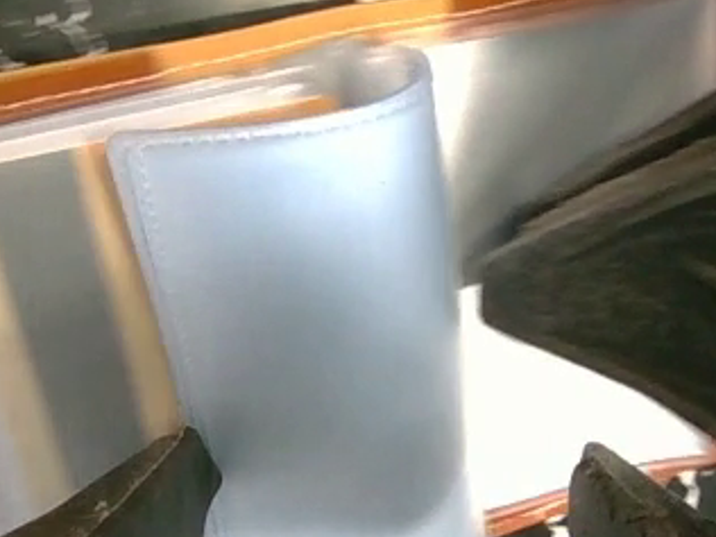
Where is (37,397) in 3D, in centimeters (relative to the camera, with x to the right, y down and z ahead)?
(-4.6, 1.9, 14.1)

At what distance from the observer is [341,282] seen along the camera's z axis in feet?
0.439

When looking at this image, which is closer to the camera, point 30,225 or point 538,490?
point 30,225

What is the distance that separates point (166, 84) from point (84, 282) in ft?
0.096

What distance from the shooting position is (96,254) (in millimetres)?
137

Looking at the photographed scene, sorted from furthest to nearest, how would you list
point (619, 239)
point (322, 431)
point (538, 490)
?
point (538, 490) > point (322, 431) > point (619, 239)

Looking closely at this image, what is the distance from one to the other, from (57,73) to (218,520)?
7.2 cm

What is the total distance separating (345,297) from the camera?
135mm

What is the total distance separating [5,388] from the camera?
0.139 metres

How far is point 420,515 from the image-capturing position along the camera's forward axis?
0.158 metres

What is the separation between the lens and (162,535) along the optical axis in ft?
0.396

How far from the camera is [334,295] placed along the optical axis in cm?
13.5

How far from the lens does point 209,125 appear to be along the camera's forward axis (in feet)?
0.421

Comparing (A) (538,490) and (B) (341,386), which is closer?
(B) (341,386)

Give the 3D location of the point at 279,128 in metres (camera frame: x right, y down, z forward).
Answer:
(-0.010, -0.017, 0.124)

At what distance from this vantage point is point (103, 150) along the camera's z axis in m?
0.132

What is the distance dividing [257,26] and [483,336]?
6.5 cm

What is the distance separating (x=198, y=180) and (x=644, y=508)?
0.222 feet

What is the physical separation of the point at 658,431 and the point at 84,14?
131mm

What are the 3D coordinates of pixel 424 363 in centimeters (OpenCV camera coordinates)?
(1.0, 1.4, 14.5)

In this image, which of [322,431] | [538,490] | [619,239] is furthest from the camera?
[538,490]

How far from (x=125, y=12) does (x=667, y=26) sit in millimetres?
85

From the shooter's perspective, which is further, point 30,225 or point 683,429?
point 683,429
